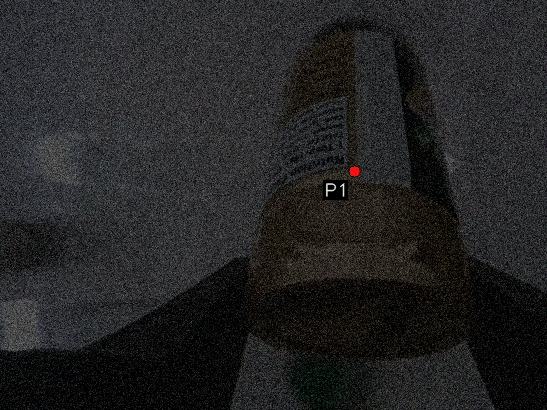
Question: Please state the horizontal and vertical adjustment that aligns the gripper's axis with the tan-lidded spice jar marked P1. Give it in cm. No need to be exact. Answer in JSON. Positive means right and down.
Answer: {"right_cm": 0, "down_cm": -3}

